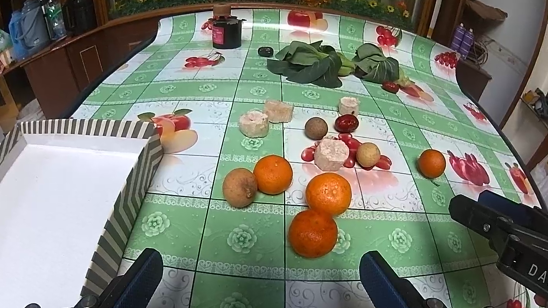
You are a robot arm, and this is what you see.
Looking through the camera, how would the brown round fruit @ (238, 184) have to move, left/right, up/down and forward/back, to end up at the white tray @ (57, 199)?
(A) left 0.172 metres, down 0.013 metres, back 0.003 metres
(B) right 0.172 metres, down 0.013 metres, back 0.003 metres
A

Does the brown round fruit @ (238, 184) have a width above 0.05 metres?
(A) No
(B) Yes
A

